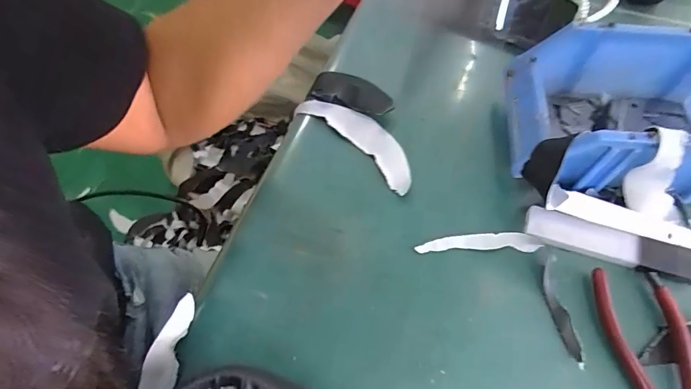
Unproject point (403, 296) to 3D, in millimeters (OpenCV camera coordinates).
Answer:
(43, 75, 299)

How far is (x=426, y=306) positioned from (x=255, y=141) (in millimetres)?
712

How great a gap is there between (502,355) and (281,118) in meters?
0.75

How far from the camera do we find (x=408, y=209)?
0.33m

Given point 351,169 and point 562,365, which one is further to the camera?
point 351,169

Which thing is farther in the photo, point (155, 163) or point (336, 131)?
point (155, 163)

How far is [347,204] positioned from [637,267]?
0.22 metres

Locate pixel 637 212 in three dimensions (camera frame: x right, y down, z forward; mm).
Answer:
(225, 14, 310)

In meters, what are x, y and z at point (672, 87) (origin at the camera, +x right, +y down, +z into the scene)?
(0.295, -0.096, 0.364)

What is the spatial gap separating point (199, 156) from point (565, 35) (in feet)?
2.61

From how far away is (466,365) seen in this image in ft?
0.90

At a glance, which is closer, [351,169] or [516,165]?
[516,165]

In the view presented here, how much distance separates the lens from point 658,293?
0.947 feet

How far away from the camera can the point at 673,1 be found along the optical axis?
0.46 metres

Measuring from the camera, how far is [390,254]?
0.31m

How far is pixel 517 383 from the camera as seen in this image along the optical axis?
0.27 meters

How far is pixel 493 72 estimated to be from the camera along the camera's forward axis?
15.45 inches

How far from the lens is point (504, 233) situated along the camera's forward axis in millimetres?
313

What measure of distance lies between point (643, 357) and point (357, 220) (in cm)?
21.7

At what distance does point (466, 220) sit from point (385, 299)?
0.09 metres

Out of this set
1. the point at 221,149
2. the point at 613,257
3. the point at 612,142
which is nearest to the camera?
the point at 612,142

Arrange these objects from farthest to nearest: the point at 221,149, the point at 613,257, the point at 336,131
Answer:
the point at 221,149, the point at 336,131, the point at 613,257

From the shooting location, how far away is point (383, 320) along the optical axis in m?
0.29
